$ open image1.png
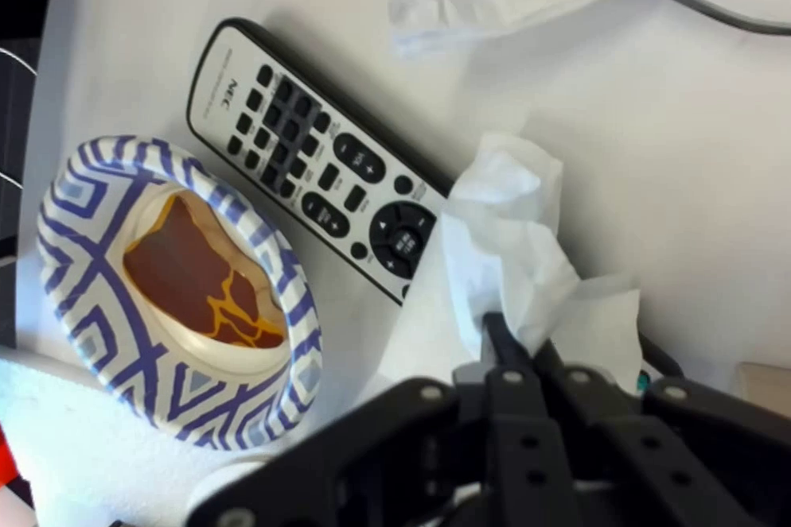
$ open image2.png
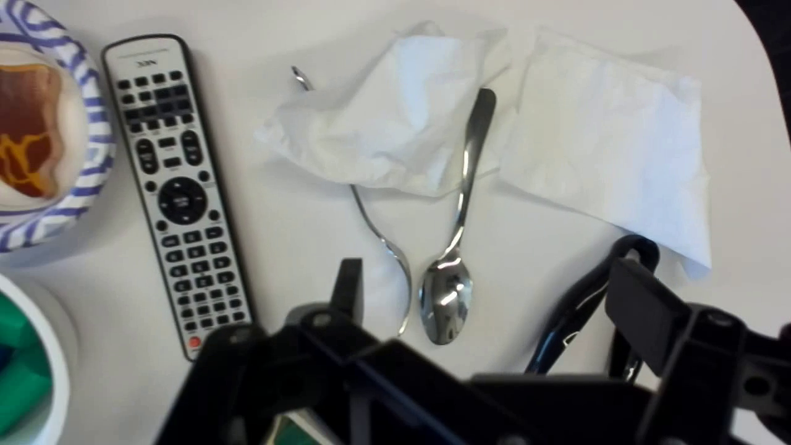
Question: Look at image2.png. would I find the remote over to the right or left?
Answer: left

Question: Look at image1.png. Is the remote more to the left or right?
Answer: left

